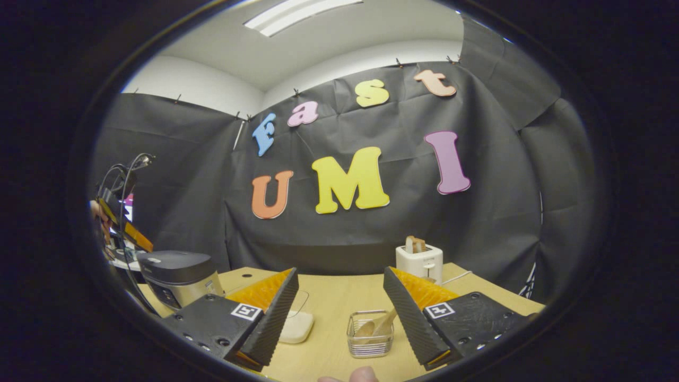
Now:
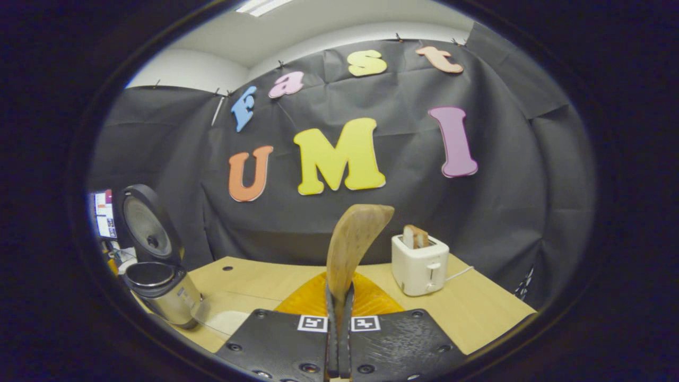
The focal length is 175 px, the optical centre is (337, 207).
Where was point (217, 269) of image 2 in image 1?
[236, 275]
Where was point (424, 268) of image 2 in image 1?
[421, 268]
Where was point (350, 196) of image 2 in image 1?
[360, 214]
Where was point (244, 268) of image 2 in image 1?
[262, 276]
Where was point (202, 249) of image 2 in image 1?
[221, 259]
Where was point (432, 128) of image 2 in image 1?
[428, 152]
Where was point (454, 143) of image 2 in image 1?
[448, 164]
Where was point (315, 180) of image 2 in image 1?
[331, 201]
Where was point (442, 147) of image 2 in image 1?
[437, 168]
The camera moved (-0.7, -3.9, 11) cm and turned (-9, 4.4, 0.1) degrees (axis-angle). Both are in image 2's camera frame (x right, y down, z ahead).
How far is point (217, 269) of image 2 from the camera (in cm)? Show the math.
In image 1: (236, 275)
Lens distortion: too large to triangulate
Depth by eye ≈ 63.5 cm
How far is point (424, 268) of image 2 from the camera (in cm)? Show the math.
In image 1: (421, 268)
Lens distortion: too large to triangulate
Depth by eye ≈ 39.0 cm
